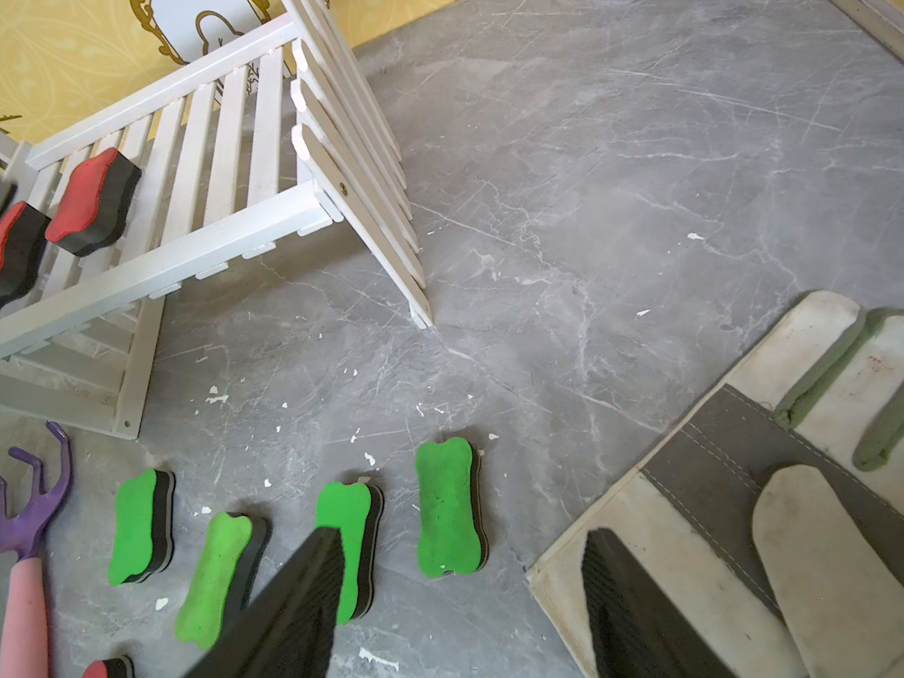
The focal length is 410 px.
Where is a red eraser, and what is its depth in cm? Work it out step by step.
Position in the image: (88, 222)
Edge pixels: (74, 254), (118, 152)
Apparent size = √((118 − 74)² + (254 − 152)²) = 111 px
Real size ≈ 7.1 cm
Distance = focal length × real size / apparent size = 410 × 7.1 / 111 = 26.2 cm
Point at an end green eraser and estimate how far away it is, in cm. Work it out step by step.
Position in the image: (141, 555)
Edge pixels: (116, 525), (171, 530)
Apparent size = √((171 − 116)² + (530 − 525)²) = 55 px
Real size ≈ 4.1 cm
Distance = focal length × real size / apparent size = 410 × 4.1 / 55 = 30.6 cm
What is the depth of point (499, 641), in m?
0.227
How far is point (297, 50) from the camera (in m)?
0.220
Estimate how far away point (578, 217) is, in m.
0.330
